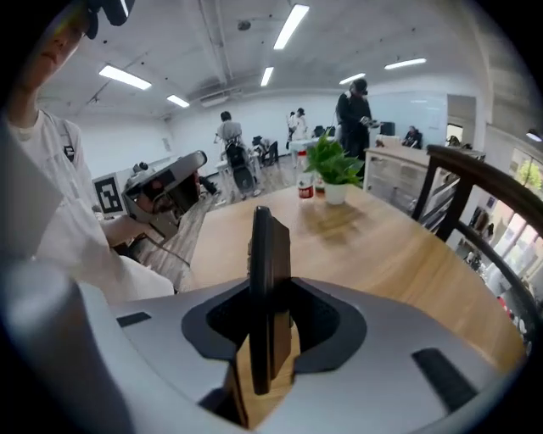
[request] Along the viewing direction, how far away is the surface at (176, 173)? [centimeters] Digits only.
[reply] 14.8
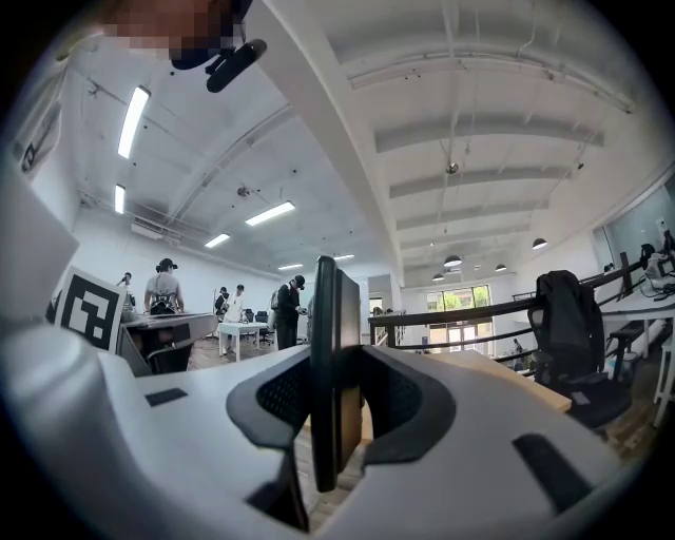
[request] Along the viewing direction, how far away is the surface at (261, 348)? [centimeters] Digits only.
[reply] 412.8
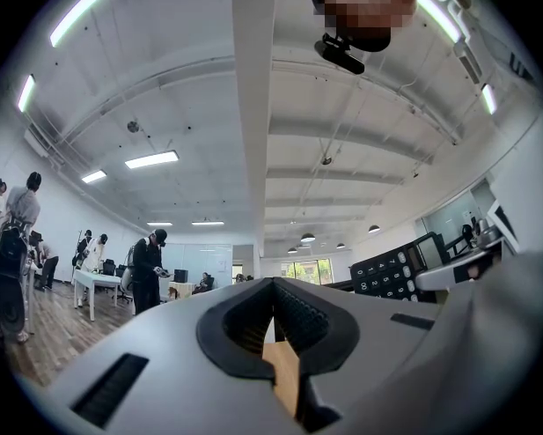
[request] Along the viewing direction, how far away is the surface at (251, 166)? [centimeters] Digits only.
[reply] 130.8
